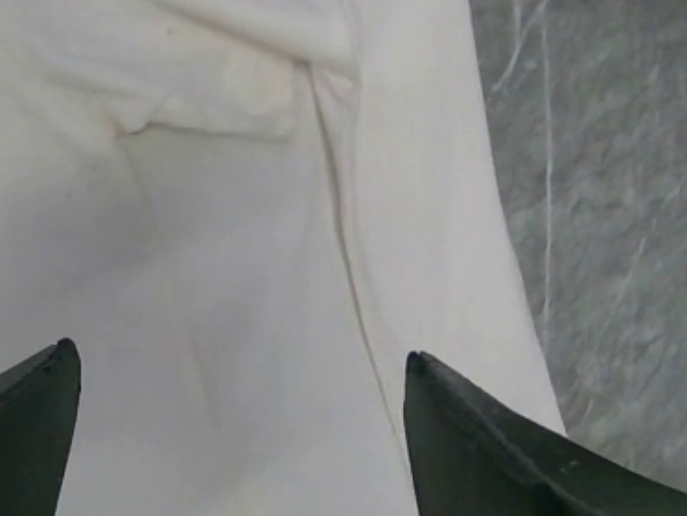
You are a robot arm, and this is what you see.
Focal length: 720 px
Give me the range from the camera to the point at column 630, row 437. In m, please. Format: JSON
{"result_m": 0.453}
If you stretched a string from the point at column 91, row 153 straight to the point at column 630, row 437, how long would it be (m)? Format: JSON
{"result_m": 0.360}
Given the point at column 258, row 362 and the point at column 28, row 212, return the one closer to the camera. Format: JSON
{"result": "point at column 28, row 212"}
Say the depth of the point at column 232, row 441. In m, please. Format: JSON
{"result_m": 0.301}
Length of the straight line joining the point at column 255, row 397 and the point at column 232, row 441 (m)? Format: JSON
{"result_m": 0.021}
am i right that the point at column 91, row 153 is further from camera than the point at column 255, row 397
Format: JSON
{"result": false}
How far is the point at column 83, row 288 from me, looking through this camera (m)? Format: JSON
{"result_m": 0.265}
